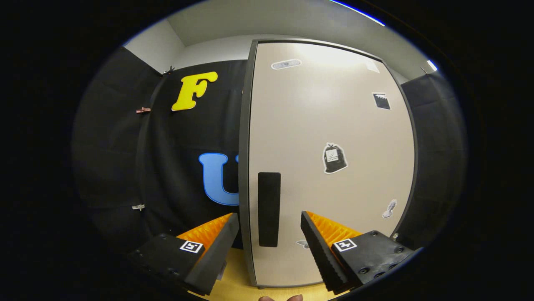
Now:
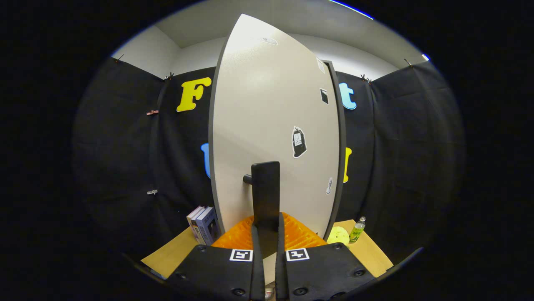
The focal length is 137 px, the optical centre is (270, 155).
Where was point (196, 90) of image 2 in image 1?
[198, 86]
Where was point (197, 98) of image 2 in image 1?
[199, 94]
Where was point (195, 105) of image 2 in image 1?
[195, 104]
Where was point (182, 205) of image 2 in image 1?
[174, 225]
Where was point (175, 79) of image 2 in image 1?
[175, 73]
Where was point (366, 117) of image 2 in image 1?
hidden
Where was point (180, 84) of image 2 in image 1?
[179, 78]
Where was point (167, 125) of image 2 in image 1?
[158, 126]
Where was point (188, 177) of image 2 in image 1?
[180, 192]
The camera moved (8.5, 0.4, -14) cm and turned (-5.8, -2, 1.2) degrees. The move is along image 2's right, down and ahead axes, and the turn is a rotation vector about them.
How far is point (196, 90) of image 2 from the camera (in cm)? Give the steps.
Match in image 1: (198, 86)
Lens distortion: too large to triangulate
Depth: about 70.6 cm
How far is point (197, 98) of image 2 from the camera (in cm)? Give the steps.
Match in image 1: (199, 94)
Lens distortion: too large to triangulate
Depth: about 71.2 cm
